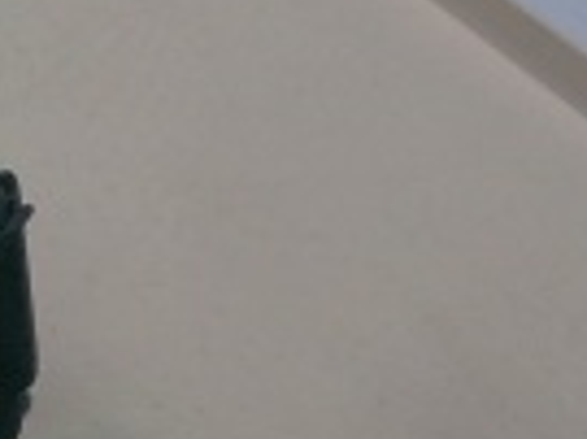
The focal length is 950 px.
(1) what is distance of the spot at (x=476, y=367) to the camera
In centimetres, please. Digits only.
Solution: 17.6
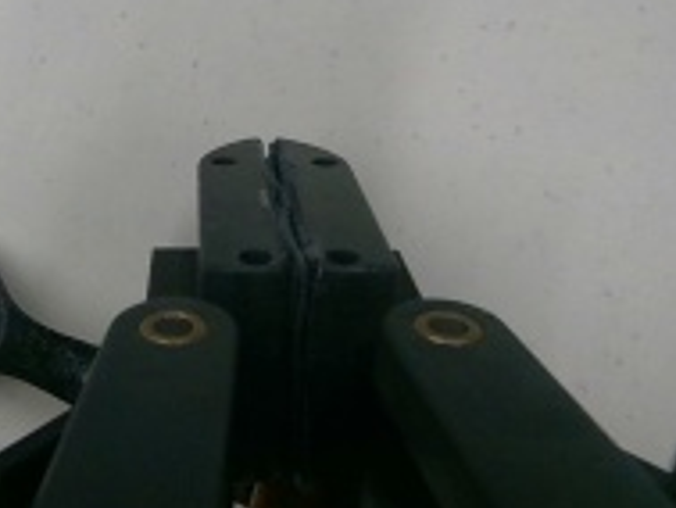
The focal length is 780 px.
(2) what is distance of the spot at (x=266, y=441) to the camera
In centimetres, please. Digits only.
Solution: 8.6
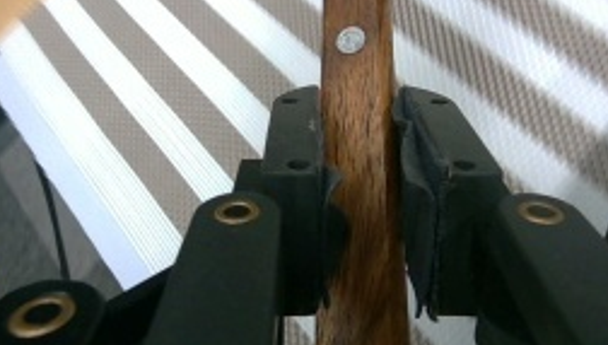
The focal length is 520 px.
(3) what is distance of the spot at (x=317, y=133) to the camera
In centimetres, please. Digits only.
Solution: 9.7
